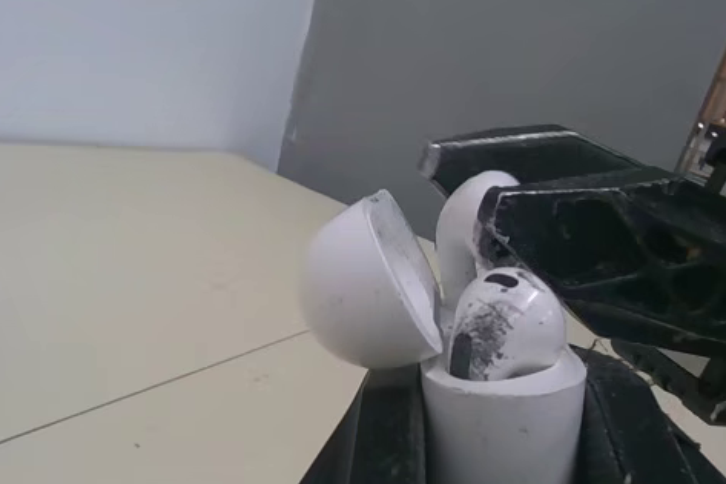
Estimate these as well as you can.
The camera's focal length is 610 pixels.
Imagine wiping the image blank with a sideways stroke beginning at the right border. Does the earbud case at column 502, row 464 vanish ahead of the centre point?
Answer: yes
If the earbud case at column 502, row 464 is the target, which direction of camera turn would correct the aim, left or right?
Answer: right
